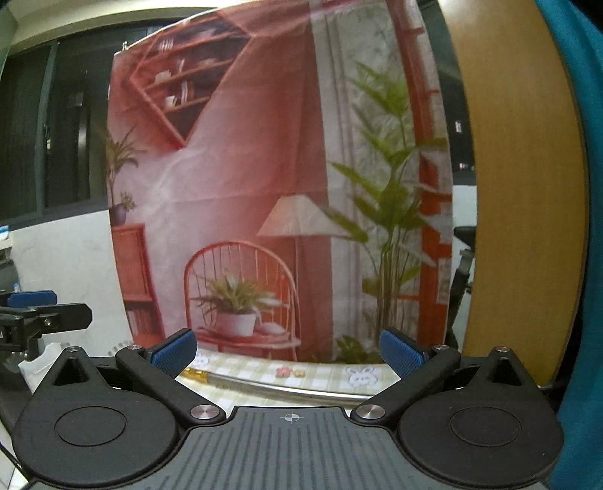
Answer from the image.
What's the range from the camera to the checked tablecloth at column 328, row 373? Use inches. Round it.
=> I'd say 27 inches.
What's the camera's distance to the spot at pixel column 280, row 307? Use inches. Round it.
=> Depth: 37 inches.
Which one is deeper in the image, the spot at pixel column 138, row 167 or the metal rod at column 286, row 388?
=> The more distant is the spot at pixel column 138, row 167.
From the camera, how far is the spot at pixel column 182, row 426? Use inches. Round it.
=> Approximately 2 inches.
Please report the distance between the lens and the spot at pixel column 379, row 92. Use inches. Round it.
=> Close to 28 inches.
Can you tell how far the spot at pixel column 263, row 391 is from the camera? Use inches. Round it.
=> The depth is 24 inches.
